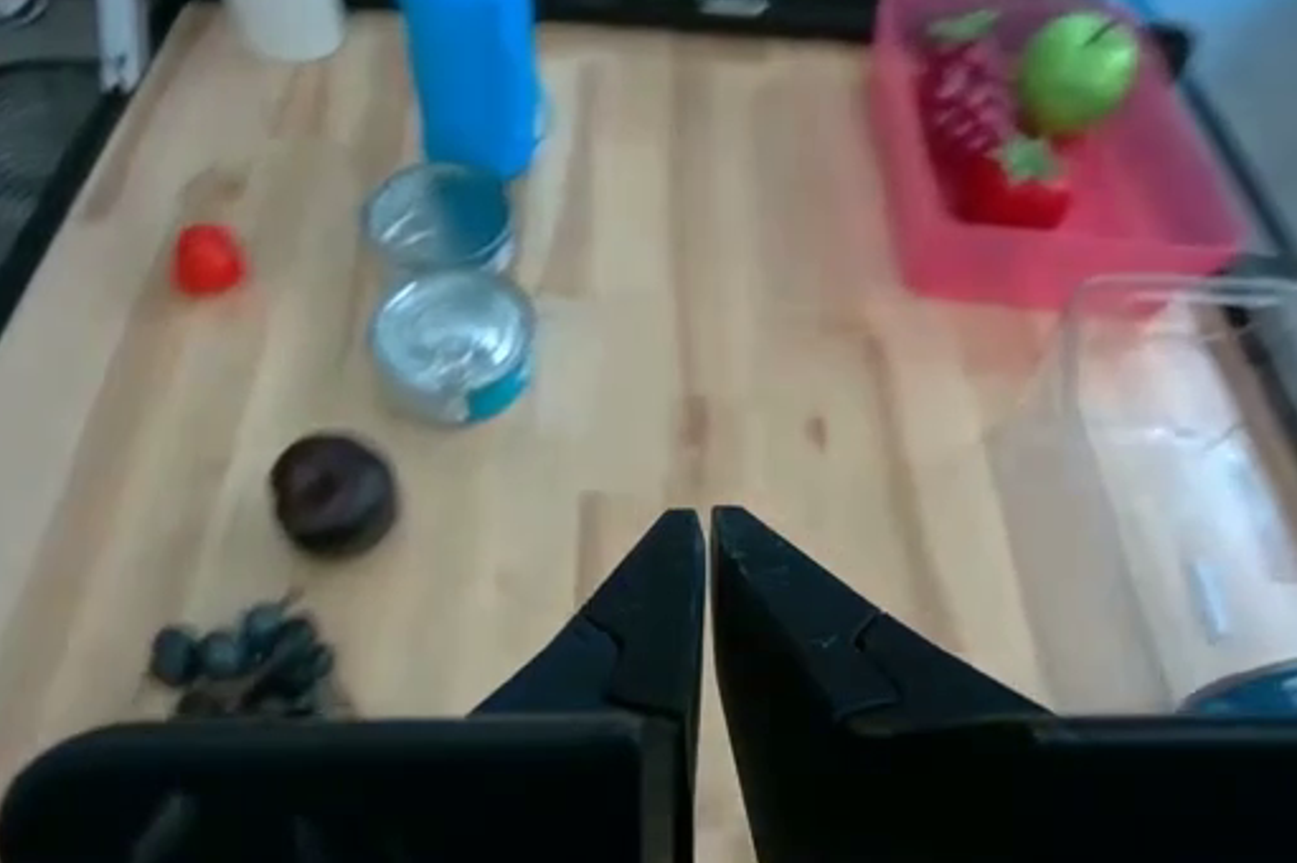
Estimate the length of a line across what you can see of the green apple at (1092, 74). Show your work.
True size: about 7.5 cm
Opposite edges: (1019, 74), (1135, 74)
Size in the image = 1135 - 1019 = 116 px
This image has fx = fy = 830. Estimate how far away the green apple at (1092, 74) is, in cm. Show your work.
Distance = focal length * true size / size in the image = 830 * 7.5 / 116 = 53.7 cm
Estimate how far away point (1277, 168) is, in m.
1.991
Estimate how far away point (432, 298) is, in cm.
43.7
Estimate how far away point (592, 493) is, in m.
0.419
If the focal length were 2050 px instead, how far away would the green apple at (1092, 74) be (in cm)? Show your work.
Distance = focal length * true size / size in the image = 2050 * 7.5 / 116 = 132.5 cm
